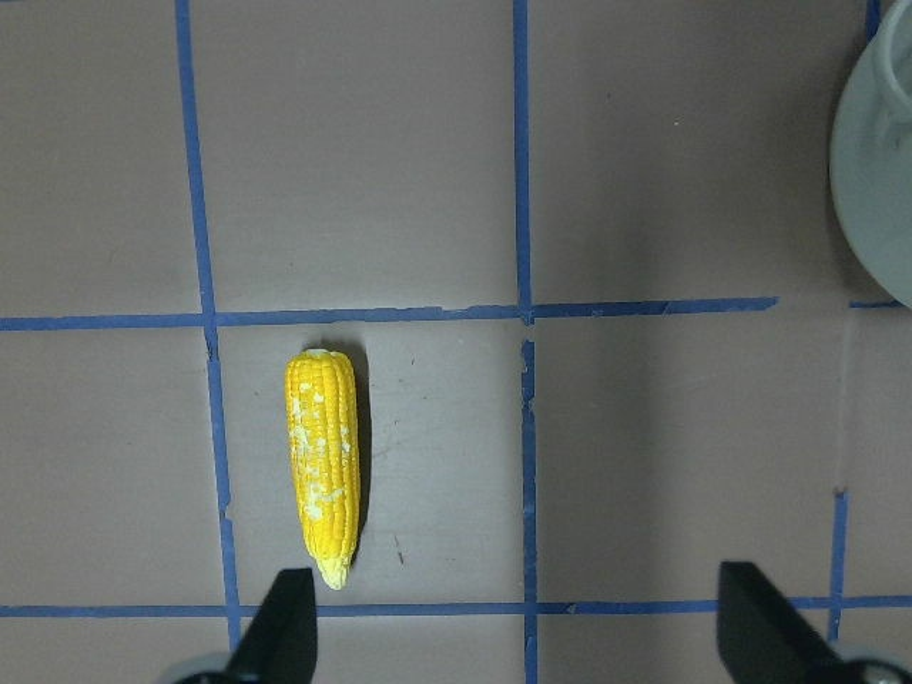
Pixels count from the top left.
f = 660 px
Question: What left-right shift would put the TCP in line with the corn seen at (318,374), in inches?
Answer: 4.4 in to the left

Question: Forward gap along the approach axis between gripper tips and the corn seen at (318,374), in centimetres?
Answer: 29.4 cm

